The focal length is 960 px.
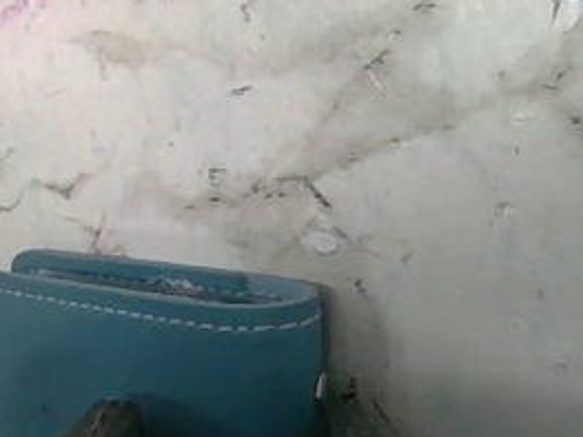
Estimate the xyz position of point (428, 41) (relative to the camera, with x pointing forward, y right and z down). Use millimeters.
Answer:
(133, 18, -24)

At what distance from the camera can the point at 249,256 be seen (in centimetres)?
15.8

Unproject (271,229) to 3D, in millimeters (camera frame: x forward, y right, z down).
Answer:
(155, -3, 2)

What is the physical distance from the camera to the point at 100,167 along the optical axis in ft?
0.583

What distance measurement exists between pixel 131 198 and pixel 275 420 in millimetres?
55

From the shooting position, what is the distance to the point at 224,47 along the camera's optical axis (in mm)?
156

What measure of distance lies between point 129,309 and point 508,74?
2.61 inches

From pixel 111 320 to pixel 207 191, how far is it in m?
0.027

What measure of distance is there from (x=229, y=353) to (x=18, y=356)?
0.151 ft

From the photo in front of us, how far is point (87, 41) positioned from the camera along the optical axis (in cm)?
17.5

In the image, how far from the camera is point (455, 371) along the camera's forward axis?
137 mm

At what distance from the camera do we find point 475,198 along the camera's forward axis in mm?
132

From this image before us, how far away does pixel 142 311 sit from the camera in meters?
0.147

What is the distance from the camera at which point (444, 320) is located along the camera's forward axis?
0.451 ft

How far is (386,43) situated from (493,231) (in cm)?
3.0

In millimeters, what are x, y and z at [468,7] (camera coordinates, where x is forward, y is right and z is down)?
(129, 23, -27)

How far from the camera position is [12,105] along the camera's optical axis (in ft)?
0.627
